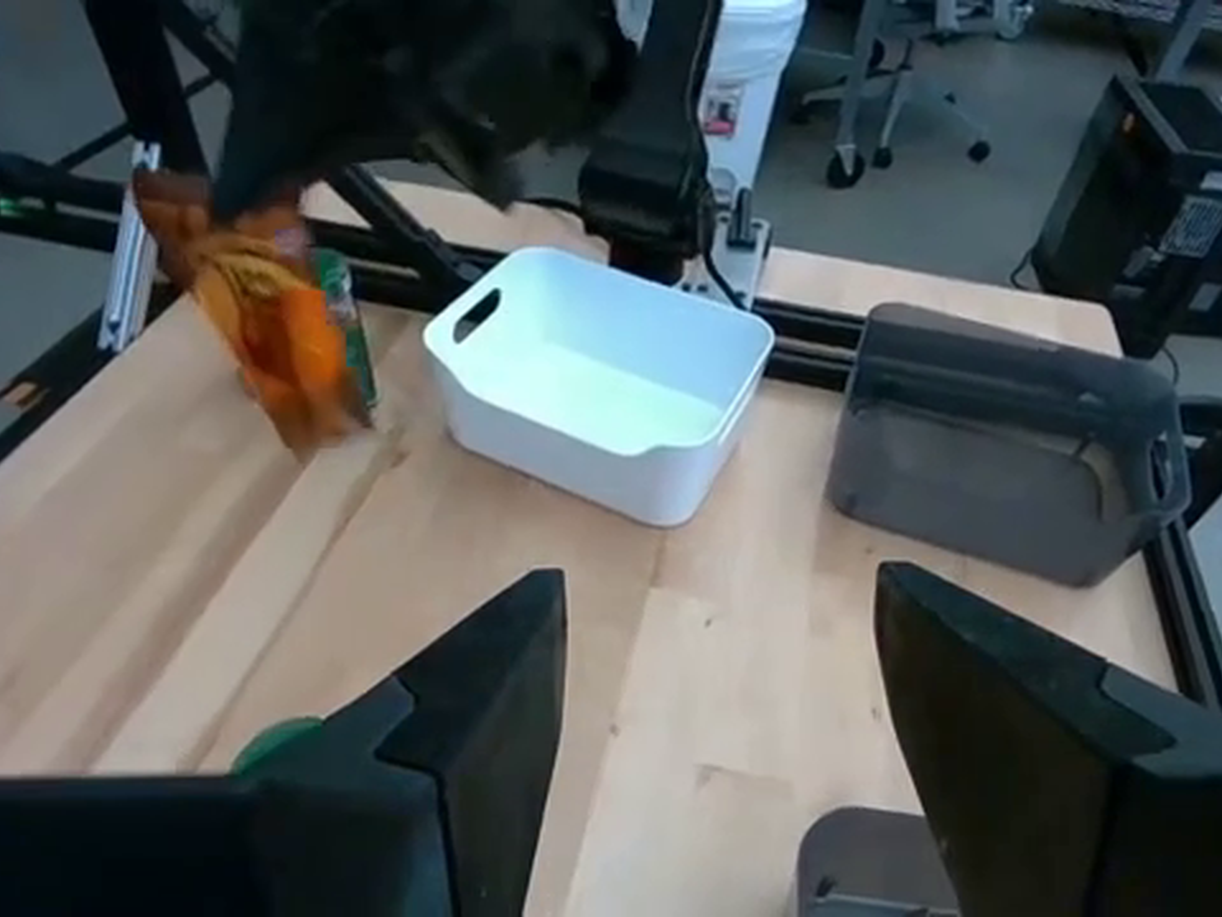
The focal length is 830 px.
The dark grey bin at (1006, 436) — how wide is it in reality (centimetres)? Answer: approximately 19.4 centimetres
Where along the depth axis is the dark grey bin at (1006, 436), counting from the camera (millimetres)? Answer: approximately 520 millimetres
